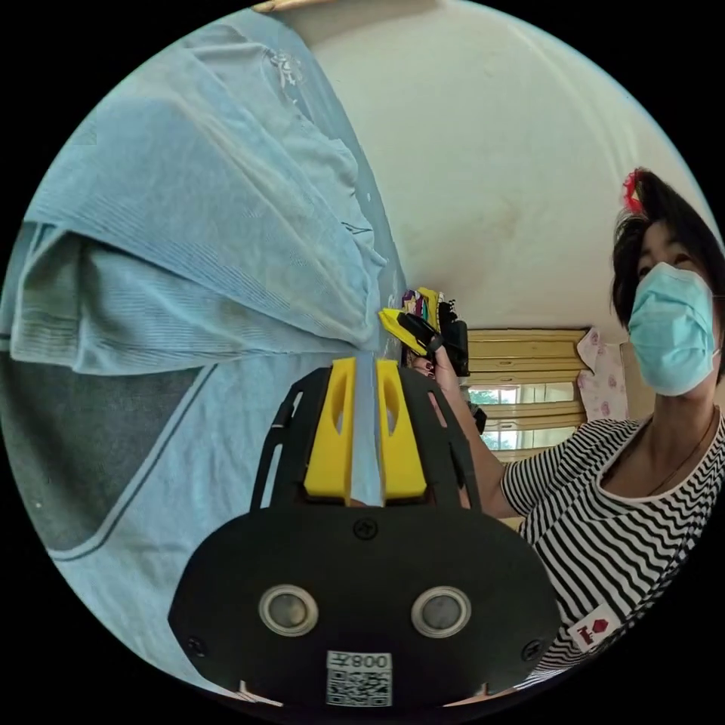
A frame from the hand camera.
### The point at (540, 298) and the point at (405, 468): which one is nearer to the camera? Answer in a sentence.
In this photo, of the point at (540, 298) and the point at (405, 468), the one closer to the camera is the point at (405, 468).

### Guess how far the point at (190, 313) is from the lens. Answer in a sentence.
Along the camera's viewing axis, the point at (190, 313) is 9.2 cm out.

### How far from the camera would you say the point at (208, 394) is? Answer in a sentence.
The camera's distance to the point at (208, 394) comes out to 10.9 cm.

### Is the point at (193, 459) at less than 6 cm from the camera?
nope

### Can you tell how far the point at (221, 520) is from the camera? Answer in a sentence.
From the lens, the point at (221, 520) is about 9.8 cm away.

